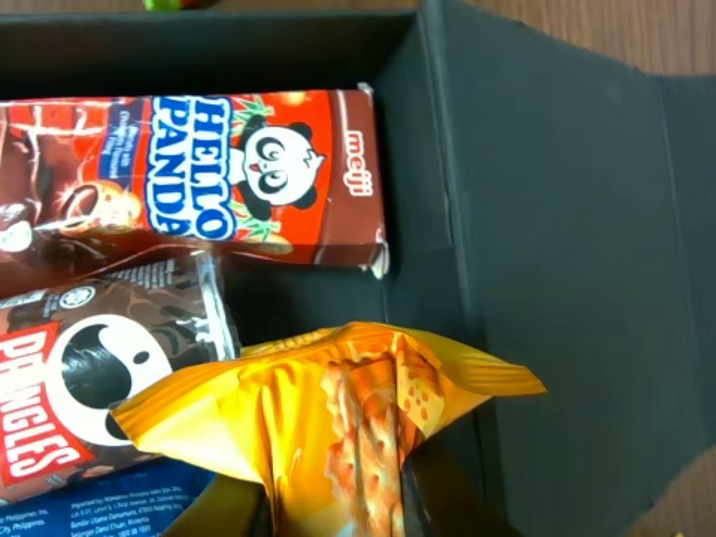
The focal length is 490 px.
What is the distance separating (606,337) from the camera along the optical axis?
0.669 feet

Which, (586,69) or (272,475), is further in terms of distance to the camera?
(586,69)

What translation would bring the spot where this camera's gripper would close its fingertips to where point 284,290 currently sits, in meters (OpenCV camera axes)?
(-0.026, -0.025, 0.109)

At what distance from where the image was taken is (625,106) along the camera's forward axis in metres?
0.235

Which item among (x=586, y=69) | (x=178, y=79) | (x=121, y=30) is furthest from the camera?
(x=586, y=69)

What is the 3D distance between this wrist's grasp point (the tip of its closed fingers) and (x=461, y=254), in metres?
0.080

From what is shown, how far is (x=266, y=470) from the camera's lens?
2.67 inches

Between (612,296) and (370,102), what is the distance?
0.428 feet

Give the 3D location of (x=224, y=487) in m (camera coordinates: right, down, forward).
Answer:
(-0.019, 0.031, 0.068)

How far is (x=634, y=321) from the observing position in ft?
0.726

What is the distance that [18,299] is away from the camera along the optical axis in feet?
0.492

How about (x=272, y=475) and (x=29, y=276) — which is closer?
(x=272, y=475)

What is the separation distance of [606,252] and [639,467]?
95 mm

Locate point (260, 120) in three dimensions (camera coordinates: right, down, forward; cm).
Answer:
(-3.4, -5.1, 16.5)

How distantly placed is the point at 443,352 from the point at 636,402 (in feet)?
0.572

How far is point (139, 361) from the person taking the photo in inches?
5.48

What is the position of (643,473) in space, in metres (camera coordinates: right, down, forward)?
(0.125, 0.090, 0.218)

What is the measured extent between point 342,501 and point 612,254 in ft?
0.611

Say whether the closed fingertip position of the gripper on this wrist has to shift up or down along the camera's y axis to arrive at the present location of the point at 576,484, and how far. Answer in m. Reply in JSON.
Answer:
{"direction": "down", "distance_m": 0.045}

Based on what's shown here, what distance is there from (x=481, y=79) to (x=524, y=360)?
3.78 inches

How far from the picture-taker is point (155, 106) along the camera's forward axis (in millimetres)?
159

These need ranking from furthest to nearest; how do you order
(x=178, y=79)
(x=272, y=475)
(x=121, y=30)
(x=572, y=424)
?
(x=572, y=424) > (x=178, y=79) > (x=121, y=30) > (x=272, y=475)

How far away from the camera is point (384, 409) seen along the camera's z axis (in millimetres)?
74

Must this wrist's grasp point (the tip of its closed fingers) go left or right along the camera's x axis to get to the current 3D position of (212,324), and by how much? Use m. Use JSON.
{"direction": "left", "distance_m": 0.039}

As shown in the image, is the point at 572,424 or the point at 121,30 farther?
the point at 572,424

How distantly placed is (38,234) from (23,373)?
0.143 ft

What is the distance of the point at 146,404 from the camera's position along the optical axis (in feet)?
0.241
